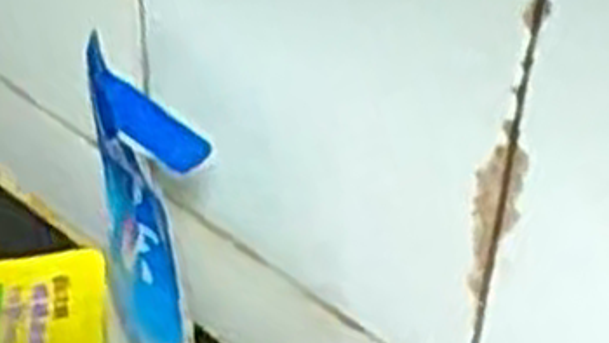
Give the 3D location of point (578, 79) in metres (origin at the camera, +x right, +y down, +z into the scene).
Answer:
(0.092, -0.031, 0.478)

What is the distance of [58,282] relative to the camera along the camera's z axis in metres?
0.73

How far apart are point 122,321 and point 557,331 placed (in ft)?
0.68

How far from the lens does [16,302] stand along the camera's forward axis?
28.41 inches

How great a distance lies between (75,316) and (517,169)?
0.947 ft

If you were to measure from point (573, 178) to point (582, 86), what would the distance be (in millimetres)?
45

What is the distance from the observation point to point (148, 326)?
25.34 inches

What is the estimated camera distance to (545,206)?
1.727 ft

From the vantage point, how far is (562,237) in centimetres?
53.1

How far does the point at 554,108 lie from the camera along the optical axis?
1.619 ft

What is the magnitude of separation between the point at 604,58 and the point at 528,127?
0.149 feet

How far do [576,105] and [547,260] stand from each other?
3.09 inches

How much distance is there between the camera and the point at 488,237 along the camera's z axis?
0.55 metres

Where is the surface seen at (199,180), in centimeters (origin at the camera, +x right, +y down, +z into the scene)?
(-5.2, 0.4, 68.1)

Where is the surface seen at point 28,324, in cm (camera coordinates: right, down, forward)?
(-14.5, 8.1, 70.7)

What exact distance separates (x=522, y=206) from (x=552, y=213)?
11 mm

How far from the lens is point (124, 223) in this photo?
24.96 inches

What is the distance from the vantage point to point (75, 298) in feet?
2.36
